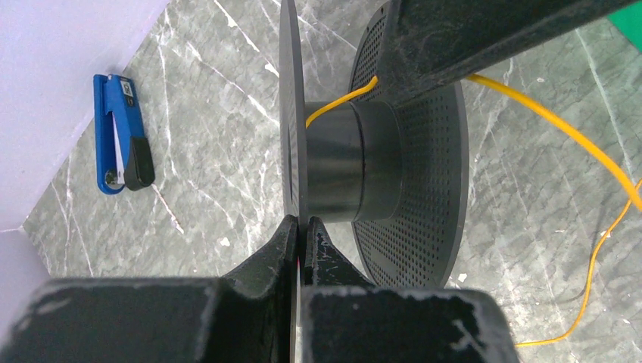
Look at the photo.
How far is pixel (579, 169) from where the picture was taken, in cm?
25.6 centimeters
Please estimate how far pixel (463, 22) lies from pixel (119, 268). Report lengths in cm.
52.9 centimeters
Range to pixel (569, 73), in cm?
25.4 centimeters
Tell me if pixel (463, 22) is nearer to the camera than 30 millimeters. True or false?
False
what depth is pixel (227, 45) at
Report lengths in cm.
37.0 centimeters
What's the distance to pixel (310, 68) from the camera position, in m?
0.335 meters
